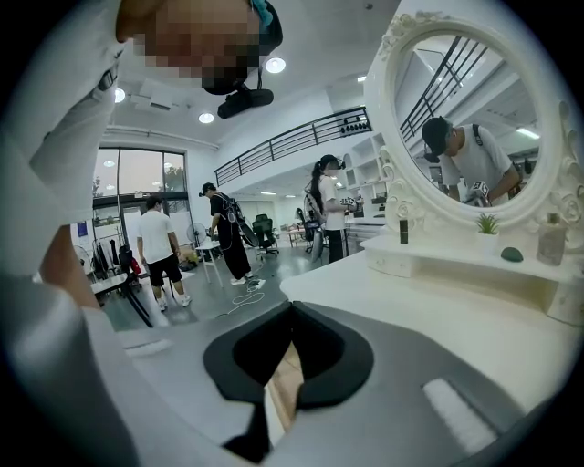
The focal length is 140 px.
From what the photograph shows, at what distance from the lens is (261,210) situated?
5.68 m

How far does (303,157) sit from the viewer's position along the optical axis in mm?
3799

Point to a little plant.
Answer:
(487,221)

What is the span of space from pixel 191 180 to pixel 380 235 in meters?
6.16

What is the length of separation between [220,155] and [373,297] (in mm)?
6927

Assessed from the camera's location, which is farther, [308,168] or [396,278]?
[308,168]

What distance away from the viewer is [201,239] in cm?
455.1

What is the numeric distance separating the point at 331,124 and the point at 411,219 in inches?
175.25

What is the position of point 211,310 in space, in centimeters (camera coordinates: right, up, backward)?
(-107.5, -107.3, -160.3)

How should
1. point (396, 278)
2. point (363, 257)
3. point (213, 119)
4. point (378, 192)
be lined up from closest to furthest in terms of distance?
point (396, 278)
point (363, 257)
point (378, 192)
point (213, 119)

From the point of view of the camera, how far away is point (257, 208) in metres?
5.71

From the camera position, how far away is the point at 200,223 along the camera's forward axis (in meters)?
4.78

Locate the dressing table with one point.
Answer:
(430, 309)

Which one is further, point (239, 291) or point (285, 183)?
point (285, 183)

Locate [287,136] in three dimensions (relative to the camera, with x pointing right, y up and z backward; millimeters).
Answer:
(-51, 3113, -3924)

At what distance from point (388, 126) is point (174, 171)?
6392 millimetres

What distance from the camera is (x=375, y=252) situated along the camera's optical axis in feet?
1.35

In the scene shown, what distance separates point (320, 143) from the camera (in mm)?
3499

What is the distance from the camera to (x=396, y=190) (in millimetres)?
401
